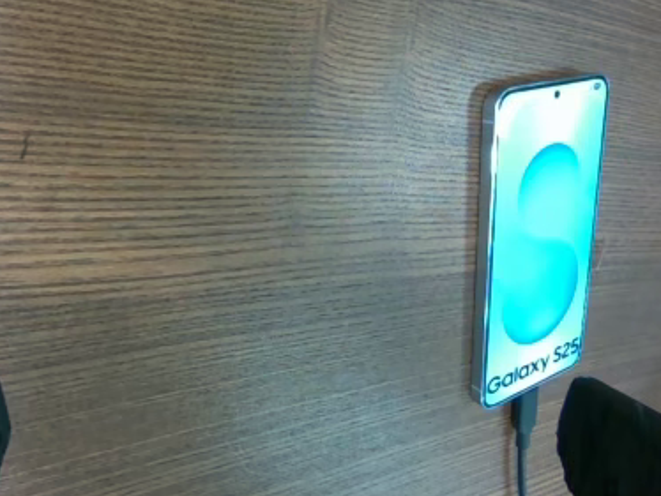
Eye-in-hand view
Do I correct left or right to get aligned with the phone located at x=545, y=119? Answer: right
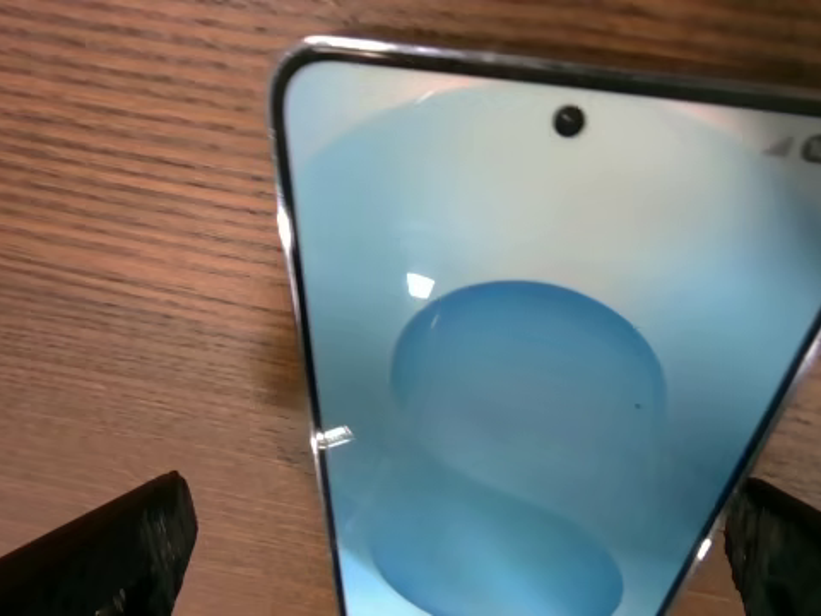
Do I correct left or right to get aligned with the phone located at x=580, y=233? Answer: right
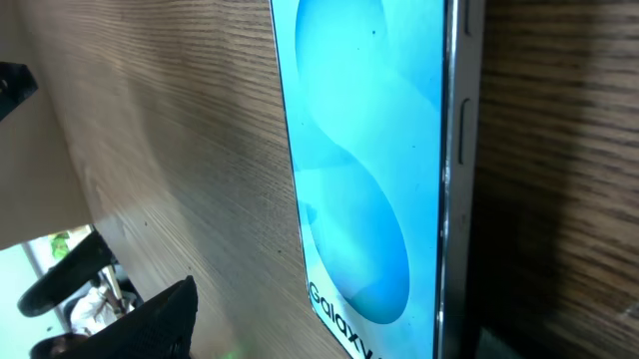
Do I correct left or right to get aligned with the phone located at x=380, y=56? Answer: right
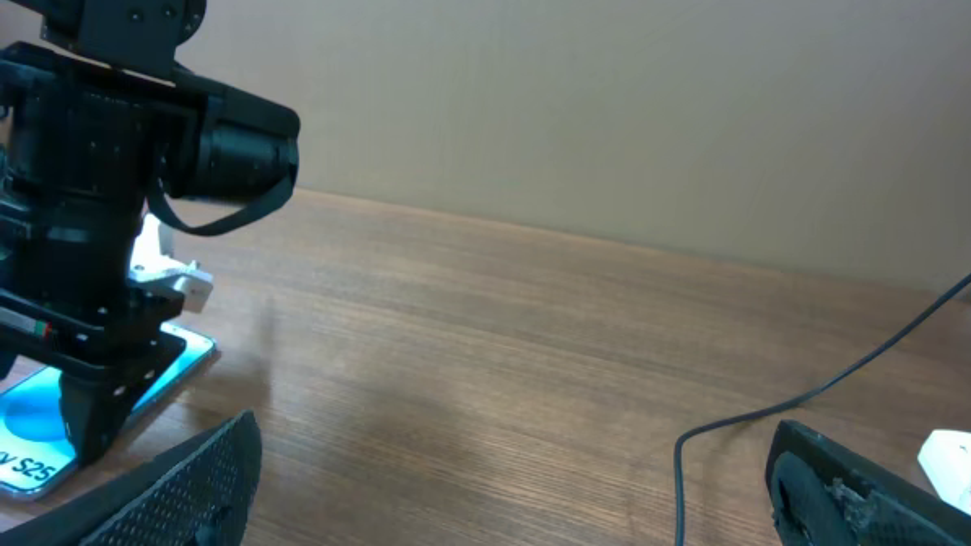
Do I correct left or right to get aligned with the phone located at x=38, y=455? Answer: left
